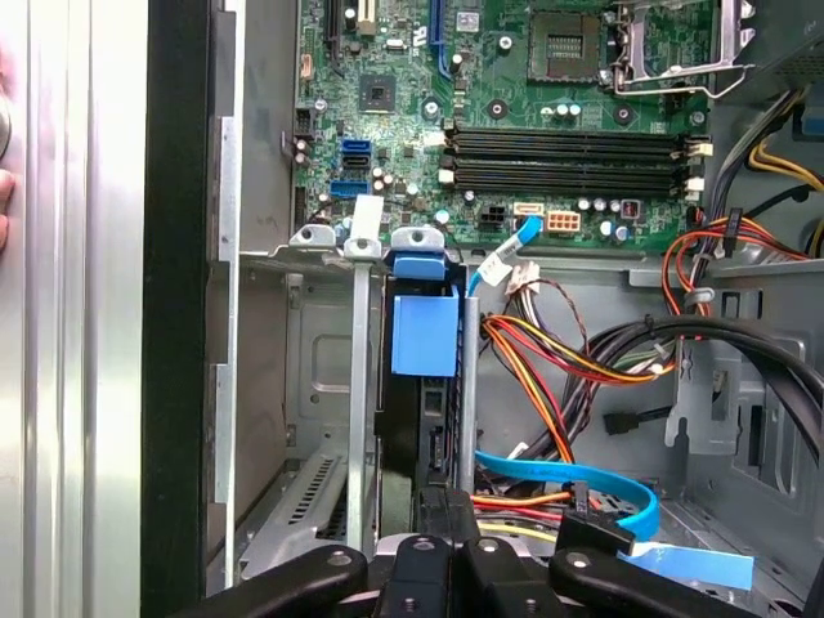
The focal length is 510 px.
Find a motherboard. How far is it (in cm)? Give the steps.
Pixel: (477, 112)
Edges: (295, 121), (706, 125)
Apparent size = √((706 − 295)² + (125 − 121)²) = 411 px
True size ≈ 24.7 cm
Depth = focal length × true size ÷ apparent size = 510 × 24.7 ÷ 411 = 30.6 cm
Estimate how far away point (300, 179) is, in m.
0.310
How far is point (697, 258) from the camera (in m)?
0.298
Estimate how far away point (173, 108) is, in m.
0.152
